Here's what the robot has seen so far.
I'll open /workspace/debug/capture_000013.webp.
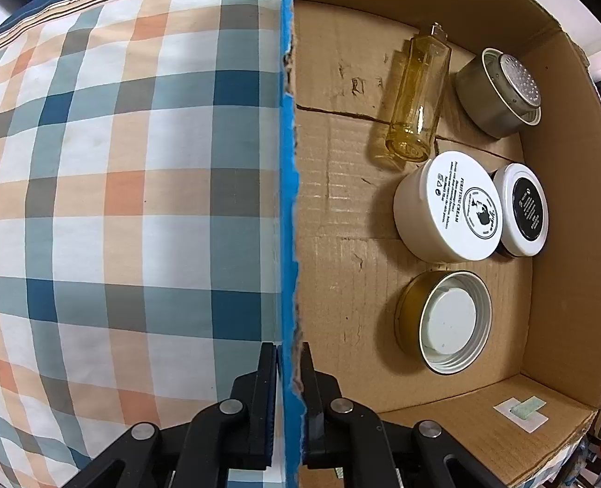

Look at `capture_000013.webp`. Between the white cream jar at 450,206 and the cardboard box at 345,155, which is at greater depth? The cardboard box
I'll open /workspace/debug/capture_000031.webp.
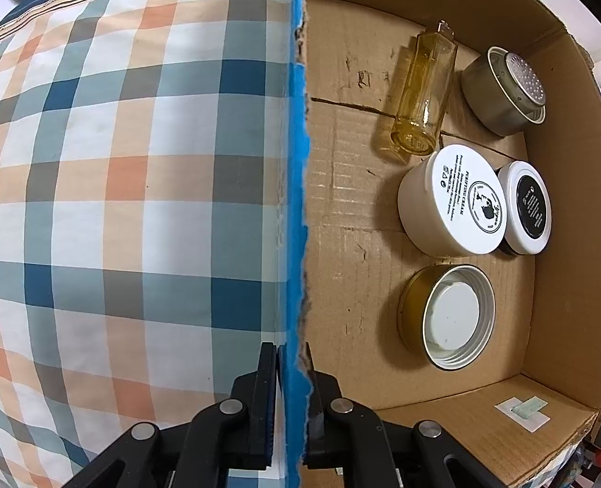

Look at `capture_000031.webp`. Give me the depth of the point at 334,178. Roughly 21.0 centimeters
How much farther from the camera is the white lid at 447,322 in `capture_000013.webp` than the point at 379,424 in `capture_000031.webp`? 12.2 centimeters
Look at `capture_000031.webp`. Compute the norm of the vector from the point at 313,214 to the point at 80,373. Roughly 24.4 centimeters
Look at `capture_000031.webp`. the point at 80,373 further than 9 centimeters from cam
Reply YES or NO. YES
